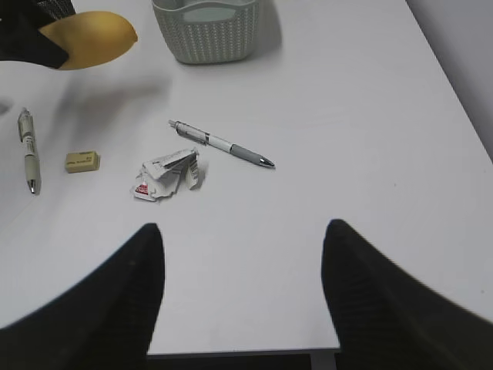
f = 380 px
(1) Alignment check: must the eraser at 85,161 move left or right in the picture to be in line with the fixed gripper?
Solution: Right
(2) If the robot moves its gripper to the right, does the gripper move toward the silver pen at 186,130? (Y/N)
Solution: N
